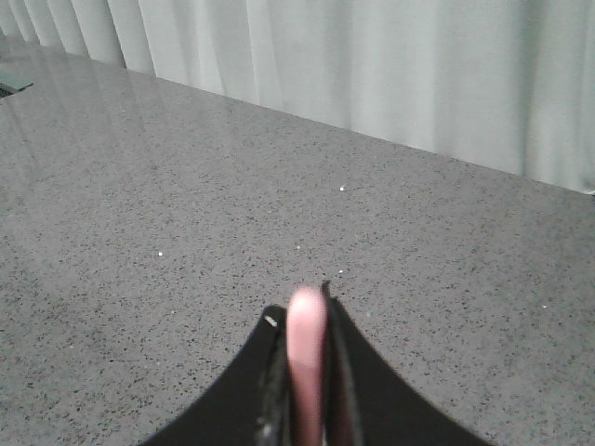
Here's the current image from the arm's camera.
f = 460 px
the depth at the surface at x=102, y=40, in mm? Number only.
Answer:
1027
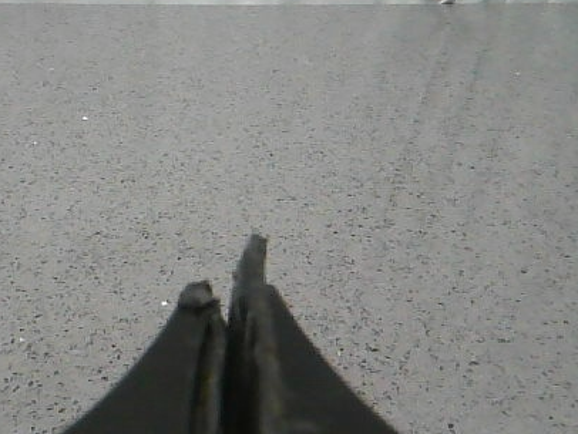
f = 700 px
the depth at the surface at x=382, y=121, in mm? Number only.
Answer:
552
